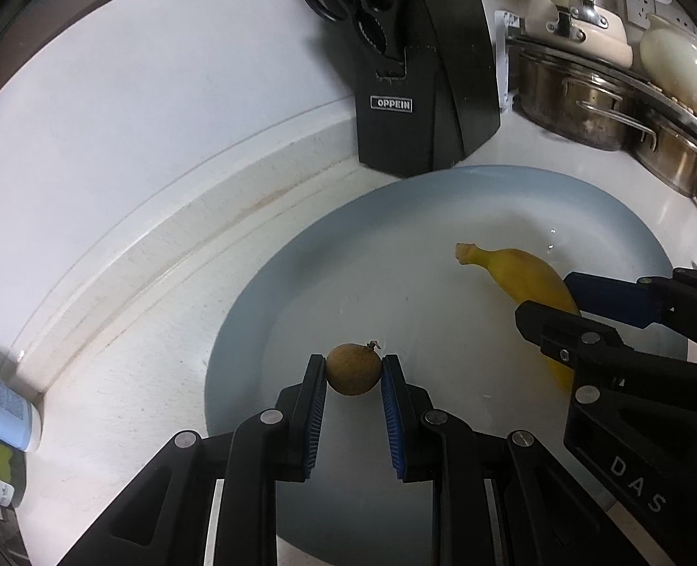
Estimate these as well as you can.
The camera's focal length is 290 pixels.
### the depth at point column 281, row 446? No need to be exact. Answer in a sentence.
The camera is separated from point column 281, row 446 by 7 cm.

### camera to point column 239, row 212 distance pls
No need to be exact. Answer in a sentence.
Point column 239, row 212 has a depth from the camera of 24 cm.

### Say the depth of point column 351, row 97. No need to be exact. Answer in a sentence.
Seen from the camera, point column 351, row 97 lies at a depth of 26 cm.

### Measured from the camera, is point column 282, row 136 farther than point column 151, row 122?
yes

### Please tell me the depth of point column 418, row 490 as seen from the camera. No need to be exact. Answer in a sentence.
The distance between the lens and point column 418, row 490 is 9 cm.

